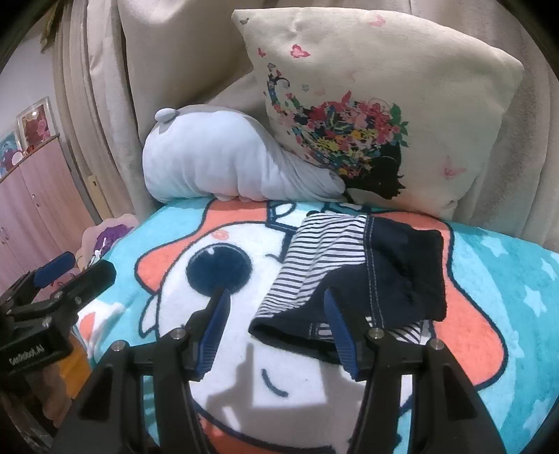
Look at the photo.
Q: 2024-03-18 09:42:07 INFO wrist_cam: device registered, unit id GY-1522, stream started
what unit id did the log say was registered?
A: the unit id in the log is GY-1522.
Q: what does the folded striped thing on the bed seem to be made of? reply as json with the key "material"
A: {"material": "fabric"}
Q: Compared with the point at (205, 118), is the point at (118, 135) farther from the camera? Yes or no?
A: Yes
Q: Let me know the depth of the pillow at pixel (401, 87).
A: Roughly 6.0 in from the viewpoint.
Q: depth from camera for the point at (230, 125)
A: The depth is 12.0 in.
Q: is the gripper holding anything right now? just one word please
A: nothing
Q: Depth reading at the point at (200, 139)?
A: Somewhere near 12.3 in.
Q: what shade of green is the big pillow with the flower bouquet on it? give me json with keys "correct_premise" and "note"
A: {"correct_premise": false, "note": "the pillow with the flower bouquet isn't green, it's white or cream"}
